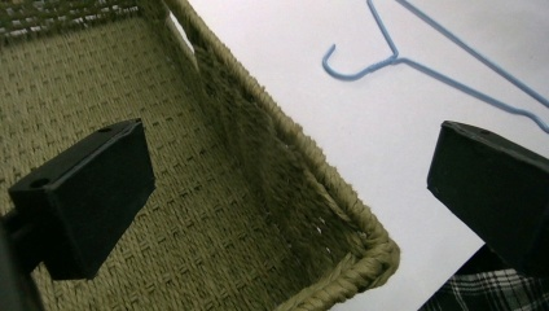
### Who is nearer to the camera, the spot at column 21, row 138 or the spot at column 51, row 61?
The spot at column 21, row 138

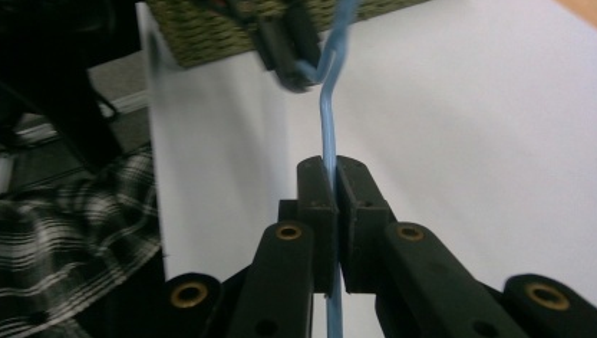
### Who is nearer to the camera, the spot at column 59, row 236 or the spot at column 481, row 279?
The spot at column 481, row 279

